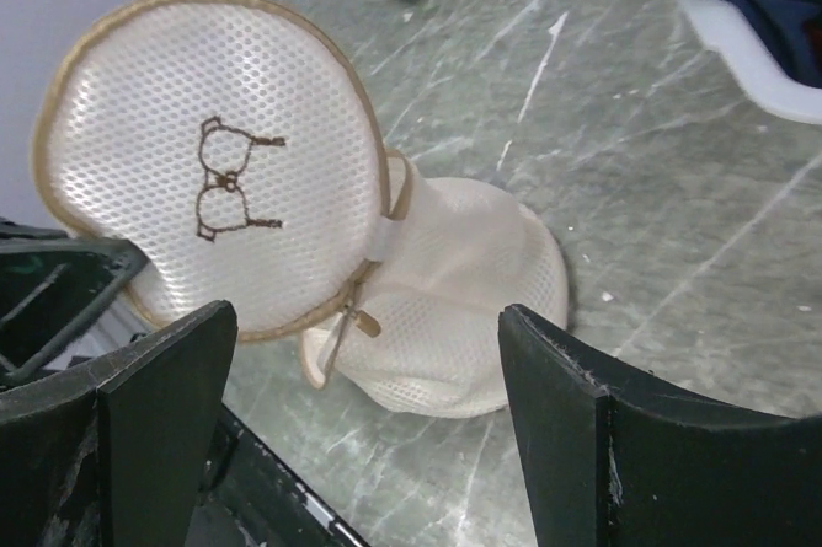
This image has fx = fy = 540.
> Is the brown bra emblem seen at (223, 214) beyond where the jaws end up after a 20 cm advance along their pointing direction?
No
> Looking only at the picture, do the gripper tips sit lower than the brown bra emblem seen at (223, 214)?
Yes
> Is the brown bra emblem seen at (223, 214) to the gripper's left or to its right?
left
